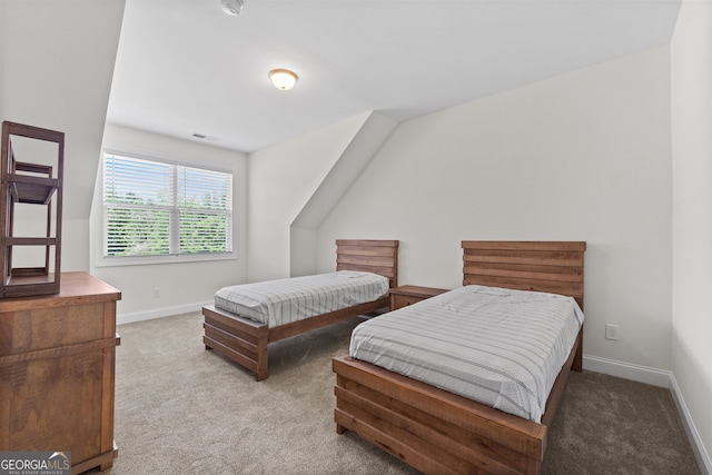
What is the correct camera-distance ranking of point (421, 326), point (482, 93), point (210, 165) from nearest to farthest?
point (421, 326) → point (482, 93) → point (210, 165)

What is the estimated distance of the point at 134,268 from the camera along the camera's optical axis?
3.97 metres

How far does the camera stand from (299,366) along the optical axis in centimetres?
272

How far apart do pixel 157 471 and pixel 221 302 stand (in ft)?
5.12

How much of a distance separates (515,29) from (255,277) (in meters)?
4.60

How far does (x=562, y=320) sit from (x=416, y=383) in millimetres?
1124

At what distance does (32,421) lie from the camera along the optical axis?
1285mm

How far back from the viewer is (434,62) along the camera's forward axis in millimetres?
2557

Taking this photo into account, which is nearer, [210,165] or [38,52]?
[38,52]

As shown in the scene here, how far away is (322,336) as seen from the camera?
355 cm

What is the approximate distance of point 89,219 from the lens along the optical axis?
3.45 metres

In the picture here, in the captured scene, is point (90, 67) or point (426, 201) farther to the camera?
point (426, 201)

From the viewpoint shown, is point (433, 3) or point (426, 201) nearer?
point (433, 3)

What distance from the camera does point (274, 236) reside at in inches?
189

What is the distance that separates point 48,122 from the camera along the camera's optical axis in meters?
2.24

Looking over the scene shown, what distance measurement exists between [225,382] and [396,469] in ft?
4.99

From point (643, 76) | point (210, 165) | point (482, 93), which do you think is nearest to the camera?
point (643, 76)

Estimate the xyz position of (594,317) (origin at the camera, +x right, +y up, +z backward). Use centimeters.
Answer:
(200, -67, -260)

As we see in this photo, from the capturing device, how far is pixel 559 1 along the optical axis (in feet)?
6.20

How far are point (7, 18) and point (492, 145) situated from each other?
3584 millimetres

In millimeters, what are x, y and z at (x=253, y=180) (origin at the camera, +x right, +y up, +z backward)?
(-1712, 944, -5168)

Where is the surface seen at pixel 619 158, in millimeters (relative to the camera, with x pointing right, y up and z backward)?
(2130, 640, -2516)

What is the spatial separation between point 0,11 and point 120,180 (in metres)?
2.63
